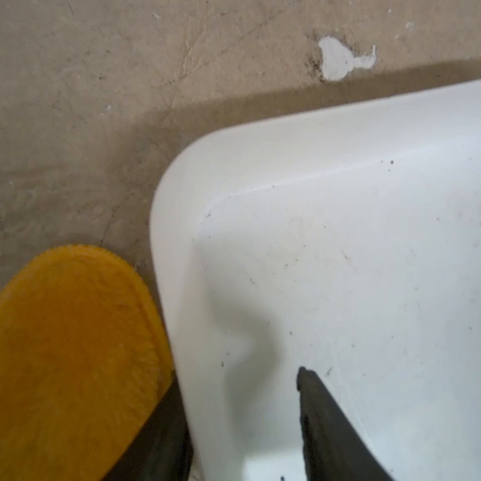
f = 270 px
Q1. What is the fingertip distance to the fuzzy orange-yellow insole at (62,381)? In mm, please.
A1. 66 mm

